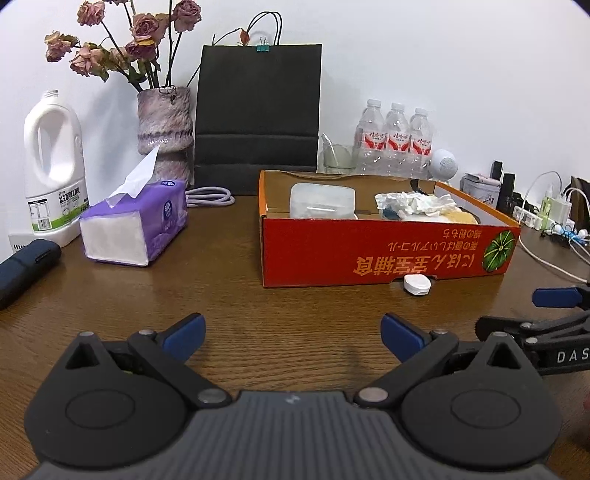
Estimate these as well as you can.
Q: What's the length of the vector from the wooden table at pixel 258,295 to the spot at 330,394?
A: distance from the wooden table at pixel 258,295 to the spot at 330,394 is roughly 19.9 cm
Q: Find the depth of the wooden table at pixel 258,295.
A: The z-distance from the camera to the wooden table at pixel 258,295 is 25.4 cm.
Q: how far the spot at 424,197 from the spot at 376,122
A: The segment joining the spot at 424,197 and the spot at 376,122 has a length of 35.1 cm.
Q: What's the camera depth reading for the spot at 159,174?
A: The camera is separated from the spot at 159,174 by 55.4 cm.
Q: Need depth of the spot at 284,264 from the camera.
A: By my estimate, the spot at 284,264 is 25.1 cm from the camera.
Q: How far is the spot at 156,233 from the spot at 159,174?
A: The spot at 156,233 and the spot at 159,174 sit about 32.6 cm from each other.
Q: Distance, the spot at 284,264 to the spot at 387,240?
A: Straight-line distance, the spot at 284,264 to the spot at 387,240: 9.9 cm.
